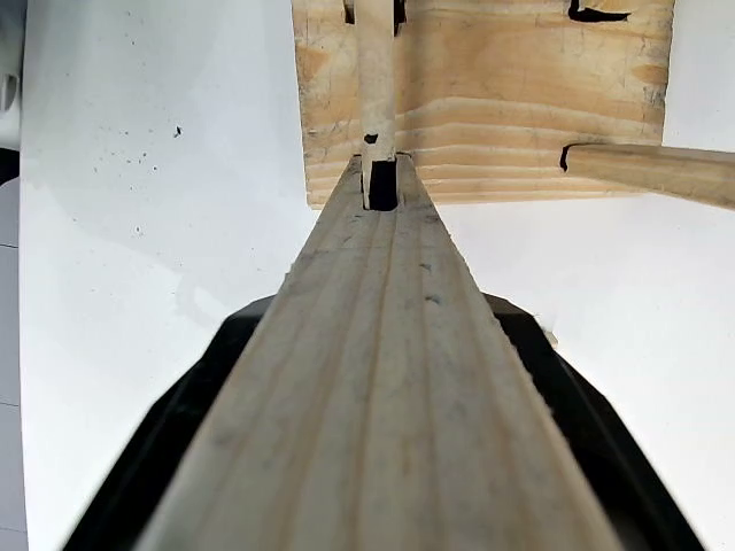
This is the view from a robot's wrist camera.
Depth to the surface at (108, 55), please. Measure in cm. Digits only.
23.0
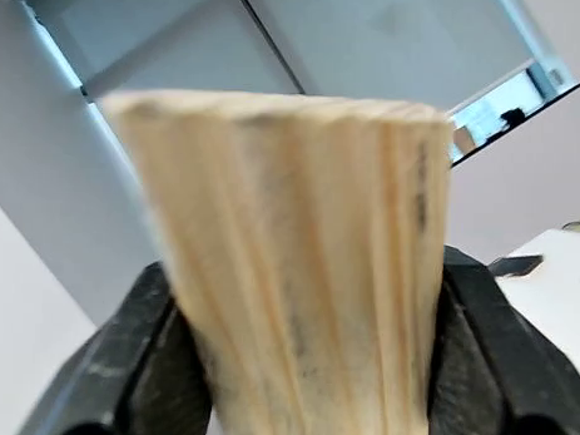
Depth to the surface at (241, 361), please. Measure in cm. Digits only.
6.5
